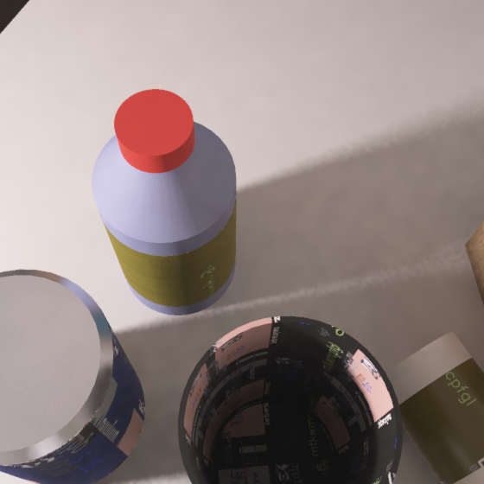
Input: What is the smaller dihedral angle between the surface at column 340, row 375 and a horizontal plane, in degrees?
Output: 87
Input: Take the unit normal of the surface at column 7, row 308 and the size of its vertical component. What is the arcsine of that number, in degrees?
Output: 90
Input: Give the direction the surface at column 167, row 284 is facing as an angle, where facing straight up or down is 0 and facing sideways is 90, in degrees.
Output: 90
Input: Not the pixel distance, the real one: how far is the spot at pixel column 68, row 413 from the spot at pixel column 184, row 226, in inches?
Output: 3.4
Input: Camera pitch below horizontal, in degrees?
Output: 66
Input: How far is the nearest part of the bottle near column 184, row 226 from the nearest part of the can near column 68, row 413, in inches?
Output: 1.2
